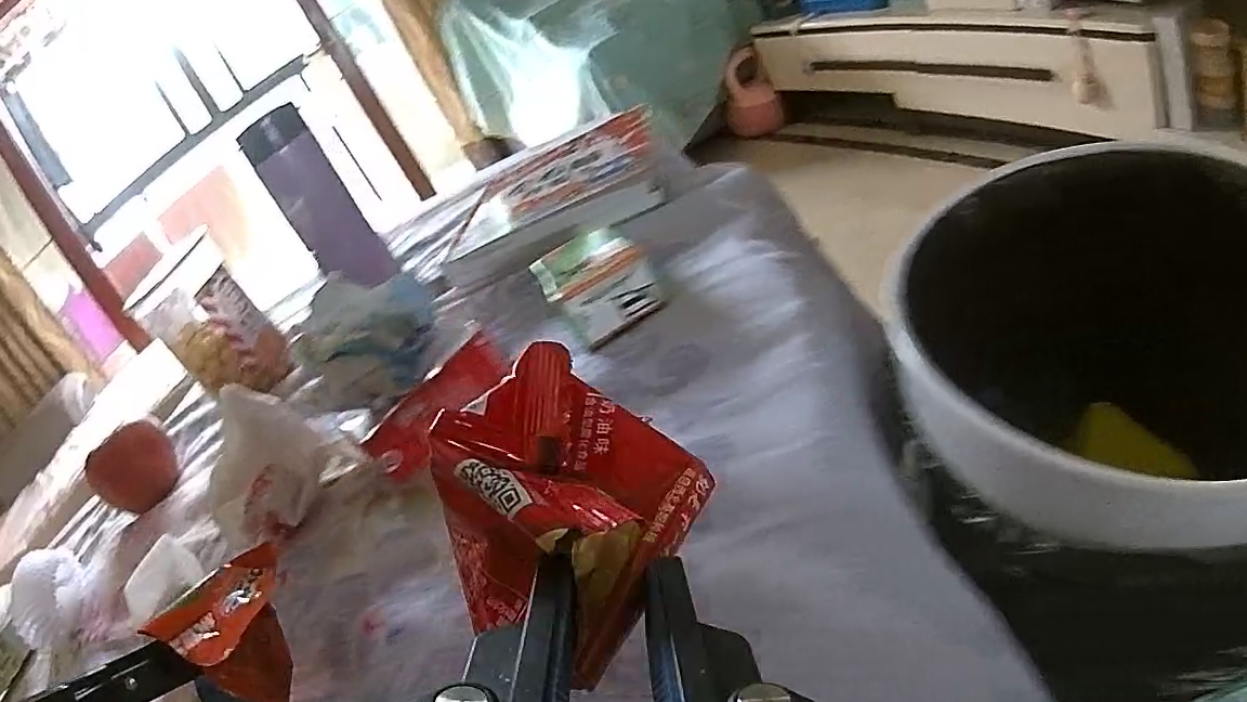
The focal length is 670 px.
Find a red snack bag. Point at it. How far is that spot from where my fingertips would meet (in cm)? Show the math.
Where the fingertips would meet: at (607, 585), depth: about 12.9 cm
Red snack bag: at (554, 467), depth: about 12.5 cm
Ahead = object depth - fingertip depth = 12.5 - 12.9 = -0.4 cm
Right of the fingertips: about -1.0 cm
Down from the fingertips: about -2.4 cm
Distance = sqrt(ahead^2 + right^2 + down^2) = sqrt((-0.4)^2 + (-1.0)^2 + (-2.4)^2) = 2.6 cm
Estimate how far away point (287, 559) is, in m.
0.27
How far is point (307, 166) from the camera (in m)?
0.41
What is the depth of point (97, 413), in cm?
144.5
